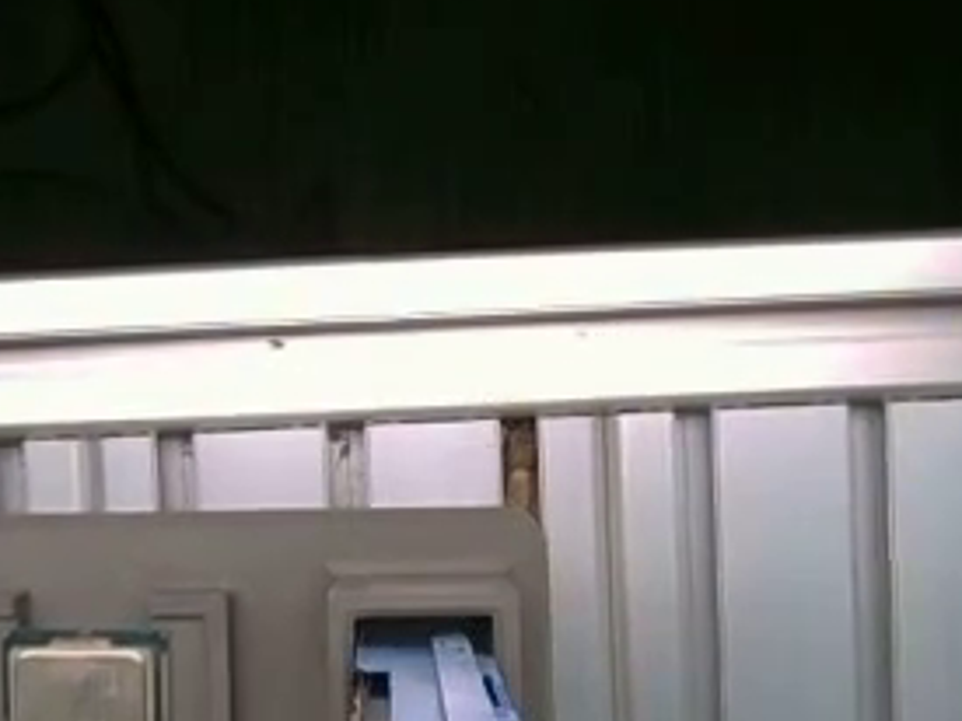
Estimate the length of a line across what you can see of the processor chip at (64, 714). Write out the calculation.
Real size ~ 3.4 cm
Endpoints: (8, 714), (159, 714)
Size in pixels = 159 - 8 = 151 px
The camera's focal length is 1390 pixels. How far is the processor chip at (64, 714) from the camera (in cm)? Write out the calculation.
Depth = focal length * real size / size in pixels = 1390 * 3.4 / 151 = 31.3 cm
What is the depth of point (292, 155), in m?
1.144
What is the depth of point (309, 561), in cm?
31.5
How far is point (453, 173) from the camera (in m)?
1.140
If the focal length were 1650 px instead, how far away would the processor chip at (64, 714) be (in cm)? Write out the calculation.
Depth = focal length * real size / size in pixels = 1650 * 3.4 / 151 = 37.2 cm
